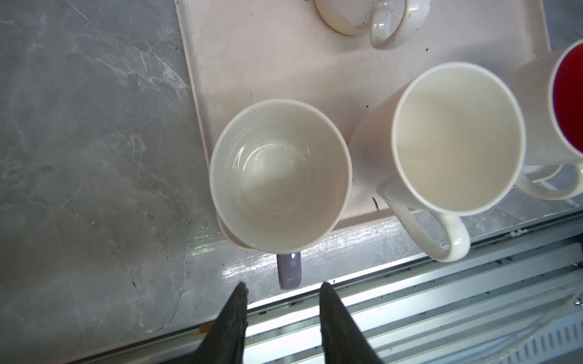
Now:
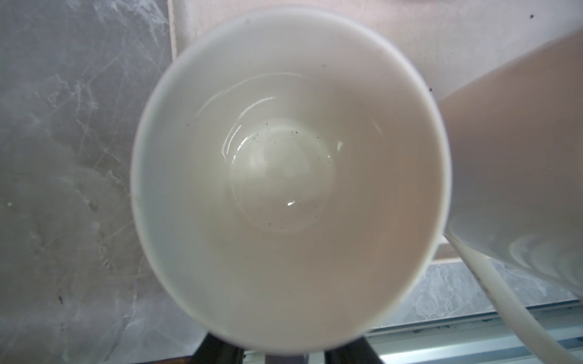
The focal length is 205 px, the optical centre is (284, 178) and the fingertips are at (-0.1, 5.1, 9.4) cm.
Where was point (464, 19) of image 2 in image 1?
[383, 57]
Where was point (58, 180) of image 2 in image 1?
[124, 201]
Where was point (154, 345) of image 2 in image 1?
[202, 307]
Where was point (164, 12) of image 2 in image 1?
[184, 80]
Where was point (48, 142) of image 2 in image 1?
[115, 177]
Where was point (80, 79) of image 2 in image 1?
[132, 131]
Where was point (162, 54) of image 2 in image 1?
[186, 107]
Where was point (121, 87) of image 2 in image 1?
[161, 133]
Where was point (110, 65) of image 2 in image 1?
[152, 119]
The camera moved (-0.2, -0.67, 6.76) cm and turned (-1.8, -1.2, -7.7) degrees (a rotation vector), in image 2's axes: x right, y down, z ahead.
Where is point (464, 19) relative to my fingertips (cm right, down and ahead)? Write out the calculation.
Same point in image 1: (383, 57)
Lens distortion: small
Corrected for the turn = (383, 57) rotated by (1.8, 1.2, 7.7) degrees = (407, 62)
Parallax in x = 407 - 464 = -57 px
Pixels from centre = 407 - 284 = 123 px
Depth = (focal length × move right - pixels from centre × move ahead) / parallax = (205 × (-0.2) - 123 × 6.76) / (-57) = (-41 - 831.48) / (-57) = -872.48 / (-57) = 15.3 cm
Right of the camera ≈ 13.5 cm
Down from the camera ≈ -11.1 cm
From the fingertips = (right, down, depth) - fingertips = (13.5, -11.1, 15.3) - (-0.1, 5.1, 9.4) = (13.6, -16.2, 5.9) cm
Would closing now pinch that exact spot? no
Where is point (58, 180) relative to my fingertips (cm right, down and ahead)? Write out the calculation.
Same point in image 1: (124, 201)
Lens distortion: small
Corrected for the turn = (124, 201) rotated by (1.8, 1.2, 7.7) degrees = (130, 173)
Parallax in x = 130 - 58 = 72 px
Pixels from centre = 130 - 284 = -154 px
Depth = (focal length × move right - pixels from centre × move ahead) / parallax = (205 × (-0.2) - (-154) × 6.76) / 72 = (-41 - (-1041.04)) / 72 = 1000.04 / 72 = 13.9 cm
Right of the camera = (x - centre x) × depth / focal length = (58 - 284) × 13.9 / 205 = -15.3 cm
Down from the camera = (y - centre y) × depth / focal length = (180 - 178) × 13.9 / 205 = 0.1 cm
From the fingertips = (right, down, depth) - fingertips = (-15.3, 0.1, 13.9) - (-0.1, 5.1, 9.4) = (-15.2, -5.0, 4.5) cm
Would closing now pinch that exact spot? no
